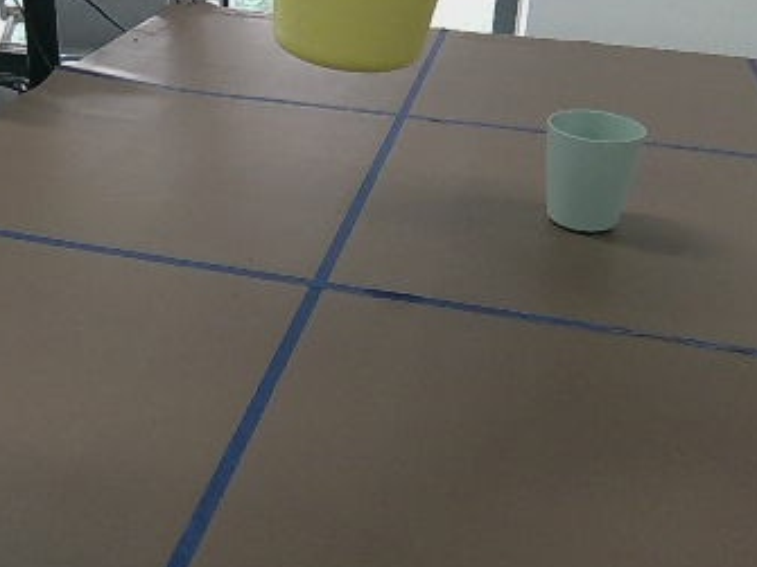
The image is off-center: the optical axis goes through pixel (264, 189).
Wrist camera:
Input: Compute the position of the green cup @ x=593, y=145 relative to the camera in meters. Axis convention: x right, y down, z forward.
Output: (0.257, -0.034, 0.820)
